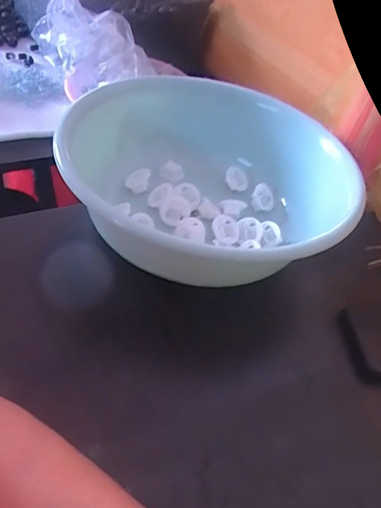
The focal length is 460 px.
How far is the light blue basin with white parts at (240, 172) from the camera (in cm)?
48.2
